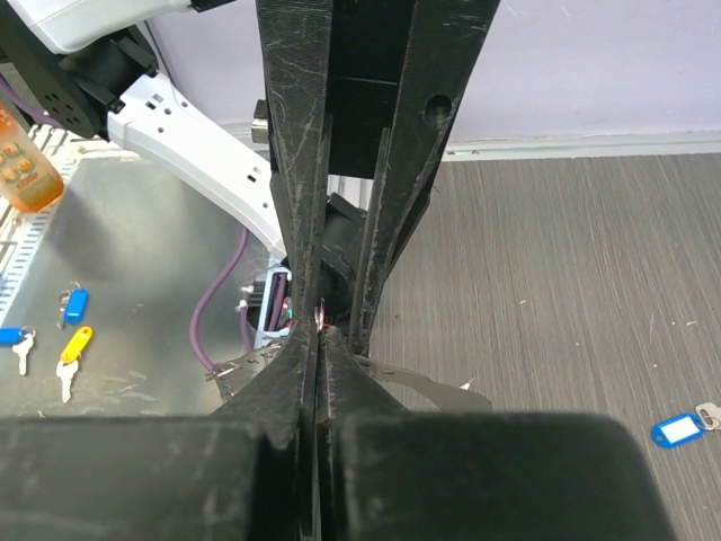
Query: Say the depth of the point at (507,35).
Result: 617 millimetres
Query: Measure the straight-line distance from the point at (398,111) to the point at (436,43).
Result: 20 millimetres
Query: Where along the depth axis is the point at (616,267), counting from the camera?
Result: 566 millimetres
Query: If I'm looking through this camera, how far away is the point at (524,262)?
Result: 578 millimetres
